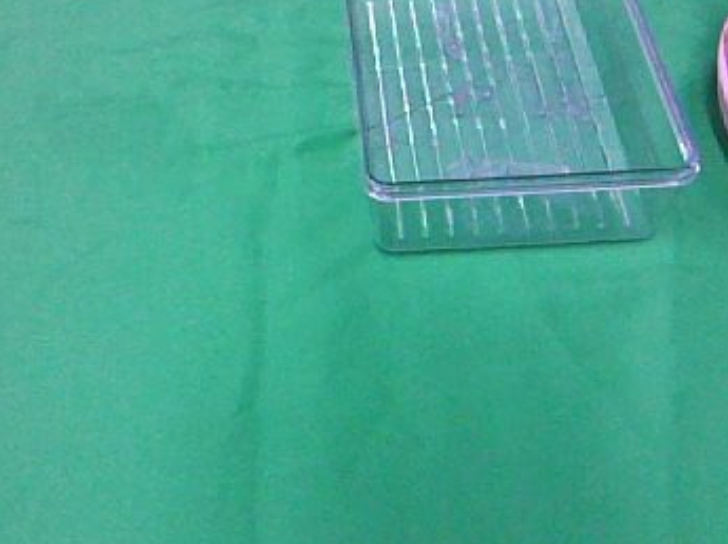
1. Based on this photo, what's the distance between the surface at (235, 178) and the surface at (682, 412) in mm?
215 millimeters
2. How far is the surface at (682, 412) from where the picture was taken in mm?
405 millimeters
3. how far away is the surface at (64, 222) from the surface at (279, 308)
Answer in mm.
107 millimeters
4. How far into the scene is the surface at (458, 393), counting from the camera in mm?
408 millimeters
5. Report the depth value at the surface at (395, 142). Answer in mm.
488 millimeters
6. Give me the depth of the surface at (64, 222). Answer in mm.
456 millimeters
